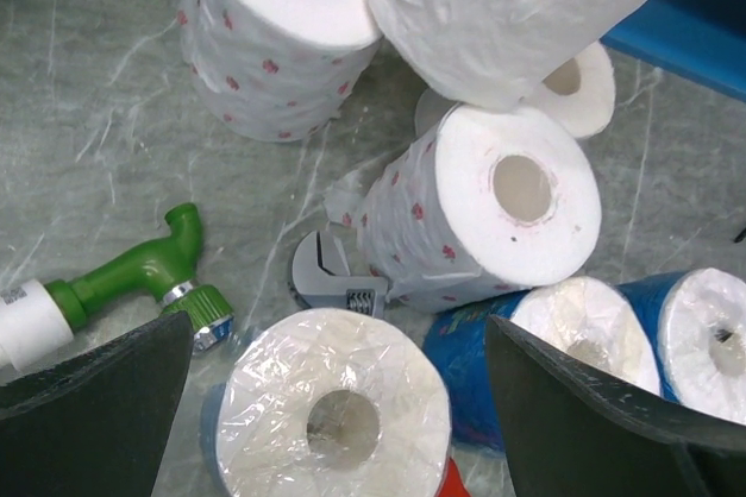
**Question:** Measure the gap from the fingertips to the blue-wrapped roll near <333, 426>.
A) 0.10 m
B) 0.02 m
C) 0.05 m
**Answer:** A

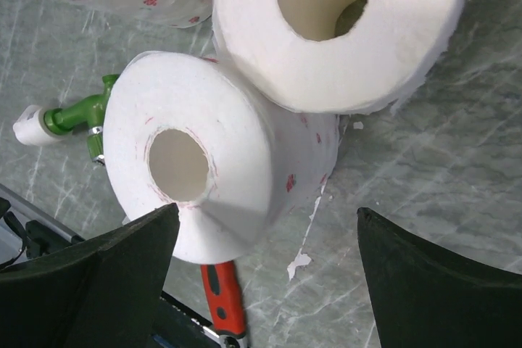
**Question:** Measure the gap from the fingertips to the plain roll near <334, 43>.
A) 0.14 m
B) 0.08 m
**Answer:** B

